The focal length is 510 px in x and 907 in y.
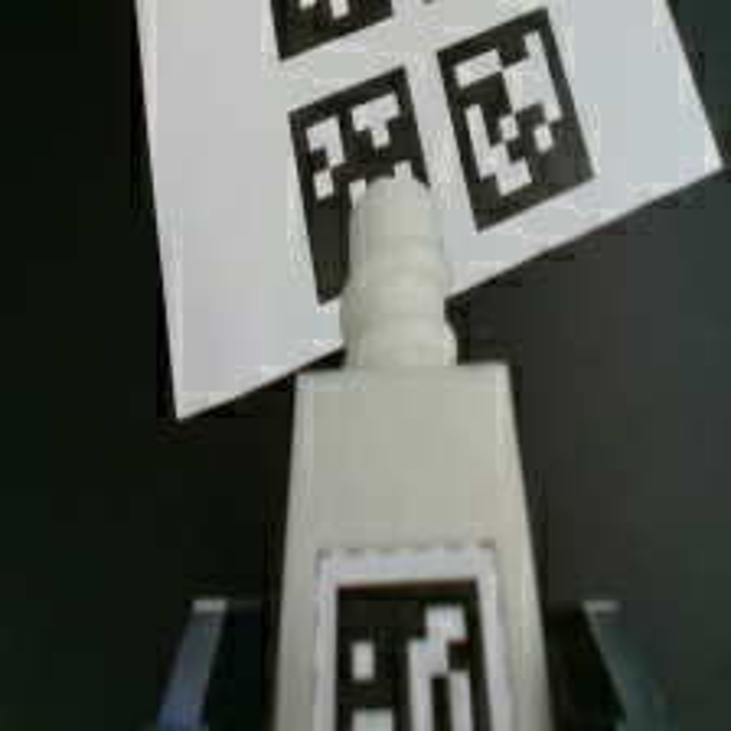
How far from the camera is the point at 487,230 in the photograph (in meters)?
0.190

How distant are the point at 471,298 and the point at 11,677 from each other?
0.535 feet

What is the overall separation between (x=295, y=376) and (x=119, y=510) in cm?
6.1

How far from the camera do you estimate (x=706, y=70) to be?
208 millimetres

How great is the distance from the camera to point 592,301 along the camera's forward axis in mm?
186

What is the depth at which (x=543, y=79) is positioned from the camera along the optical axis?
0.671 feet

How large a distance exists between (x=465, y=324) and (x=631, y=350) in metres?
0.059

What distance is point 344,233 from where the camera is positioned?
0.618ft

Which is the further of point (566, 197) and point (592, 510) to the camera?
point (566, 197)

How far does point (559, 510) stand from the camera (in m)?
0.171

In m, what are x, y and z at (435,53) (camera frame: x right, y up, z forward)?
(0.026, 0.069, 0.206)

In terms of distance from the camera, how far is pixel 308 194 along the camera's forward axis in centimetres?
19.1

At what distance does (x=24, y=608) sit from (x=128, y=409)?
0.045 m

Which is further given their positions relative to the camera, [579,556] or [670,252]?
[670,252]

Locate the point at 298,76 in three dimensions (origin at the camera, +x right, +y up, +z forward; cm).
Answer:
(-2.8, 6.2, 20.2)

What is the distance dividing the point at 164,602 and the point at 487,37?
16.7 cm

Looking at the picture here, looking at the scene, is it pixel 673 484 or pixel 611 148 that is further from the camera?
pixel 611 148

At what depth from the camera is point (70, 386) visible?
17.5cm

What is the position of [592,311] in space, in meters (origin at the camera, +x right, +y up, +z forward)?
(0.080, 0.010, 0.186)

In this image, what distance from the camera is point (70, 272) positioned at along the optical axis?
0.184 metres

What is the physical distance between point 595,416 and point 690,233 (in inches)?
2.29
